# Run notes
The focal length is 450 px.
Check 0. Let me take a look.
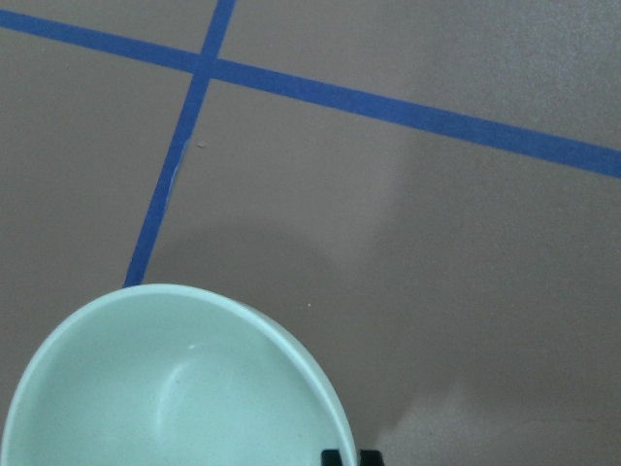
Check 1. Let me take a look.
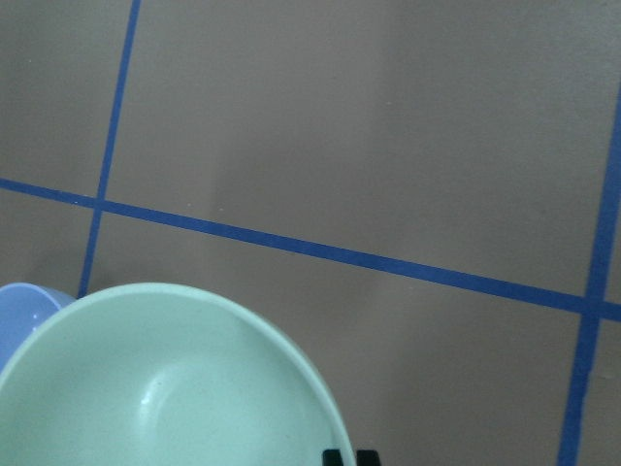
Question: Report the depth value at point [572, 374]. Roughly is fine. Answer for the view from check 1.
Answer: Approx. 26 centimeters

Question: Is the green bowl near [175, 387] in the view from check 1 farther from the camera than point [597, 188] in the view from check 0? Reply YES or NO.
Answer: YES

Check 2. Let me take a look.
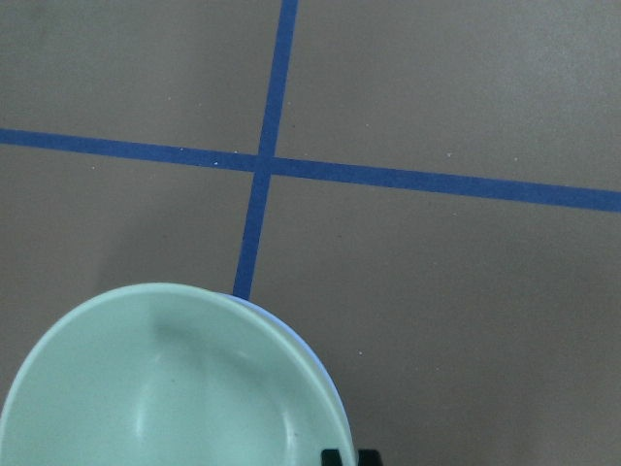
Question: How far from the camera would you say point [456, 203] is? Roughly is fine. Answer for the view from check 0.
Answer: Approx. 18 centimeters

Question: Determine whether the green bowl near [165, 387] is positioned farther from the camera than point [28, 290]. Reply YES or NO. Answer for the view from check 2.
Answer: NO

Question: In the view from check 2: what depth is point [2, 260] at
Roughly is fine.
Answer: Approx. 28 centimeters

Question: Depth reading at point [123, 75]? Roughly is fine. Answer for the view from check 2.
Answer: Approx. 28 centimeters

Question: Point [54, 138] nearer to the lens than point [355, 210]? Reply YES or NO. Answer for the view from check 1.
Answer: NO

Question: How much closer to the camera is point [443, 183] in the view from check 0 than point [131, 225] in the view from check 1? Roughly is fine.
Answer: 21 centimeters

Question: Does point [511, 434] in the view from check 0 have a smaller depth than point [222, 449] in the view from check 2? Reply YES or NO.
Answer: YES

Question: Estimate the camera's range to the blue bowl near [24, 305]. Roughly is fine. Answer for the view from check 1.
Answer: Approx. 39 centimeters

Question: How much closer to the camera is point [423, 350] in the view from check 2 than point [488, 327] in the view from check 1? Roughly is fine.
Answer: 6 centimeters

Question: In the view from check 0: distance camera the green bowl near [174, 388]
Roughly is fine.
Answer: Approx. 20 centimeters

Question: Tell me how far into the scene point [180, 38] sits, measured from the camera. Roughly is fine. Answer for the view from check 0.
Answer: Approx. 22 centimeters

